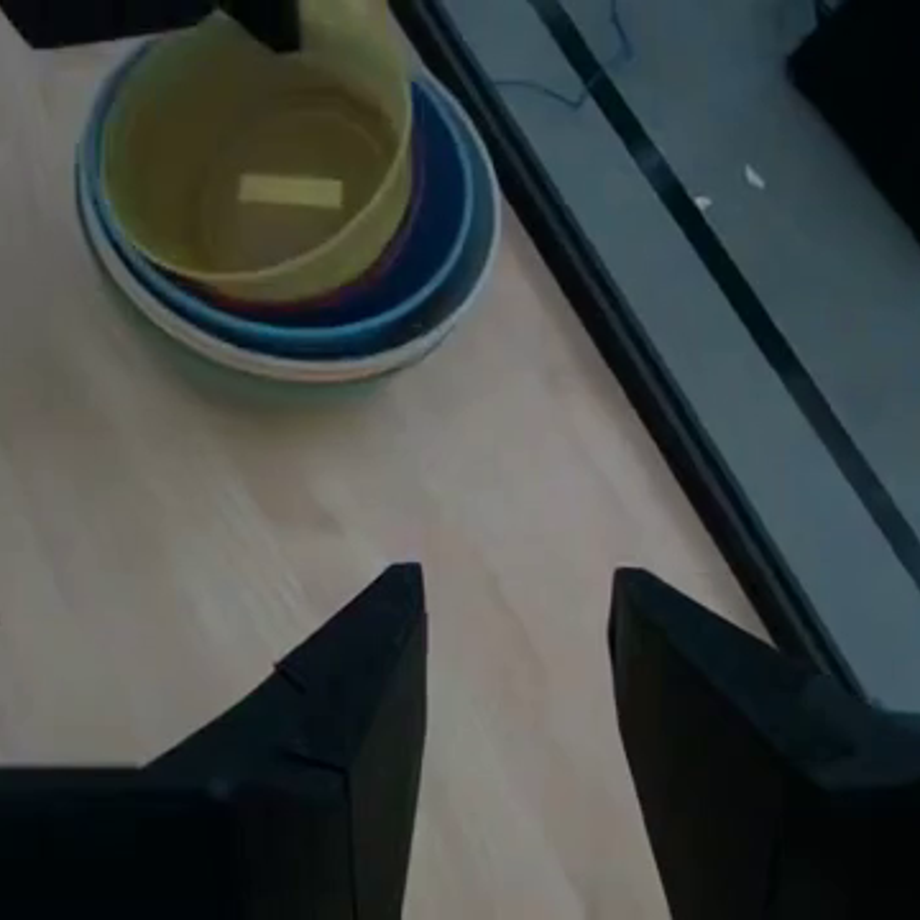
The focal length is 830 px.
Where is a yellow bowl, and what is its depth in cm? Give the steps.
Pixel: (254, 136)
Endpoints: (106, 150), (407, 150)
Apparent span = 407 − 106 = 301 px
Actual span ≈ 12.6 cm
Distance from the camera = focal length × actual span ÷ apparent span = 830 × 12.6 ÷ 301 = 34.7 cm
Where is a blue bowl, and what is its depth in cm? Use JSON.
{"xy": [351, 333], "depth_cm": 32.8}
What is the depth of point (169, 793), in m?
0.04
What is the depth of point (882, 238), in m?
1.77
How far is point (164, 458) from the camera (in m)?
0.37
